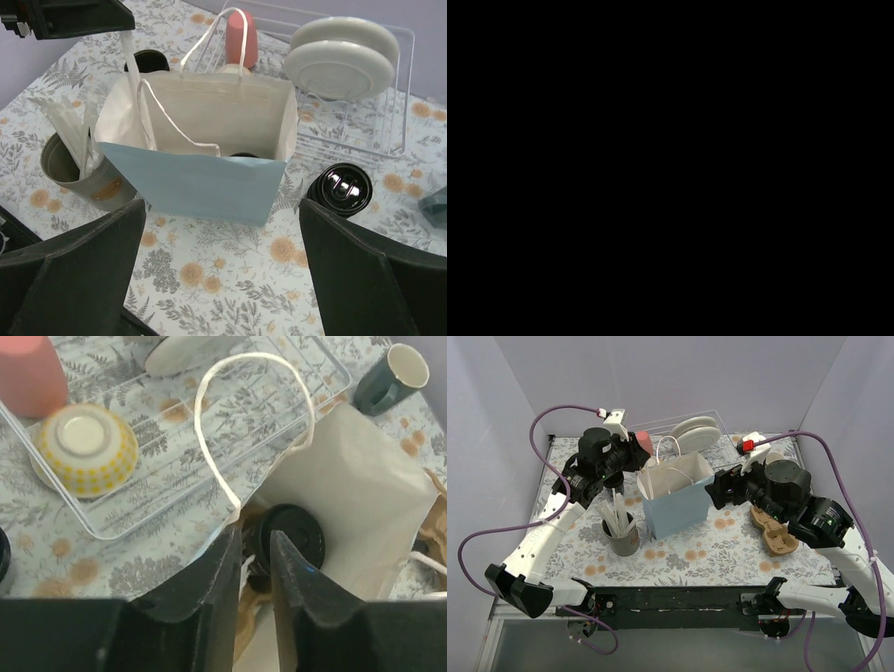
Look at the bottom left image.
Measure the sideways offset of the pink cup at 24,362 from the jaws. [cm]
23.1 centimetres to the left
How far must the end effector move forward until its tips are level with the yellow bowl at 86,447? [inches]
Approximately 8.4 inches
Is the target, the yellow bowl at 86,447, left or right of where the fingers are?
Left
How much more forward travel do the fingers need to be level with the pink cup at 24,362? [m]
Approximately 0.248 metres
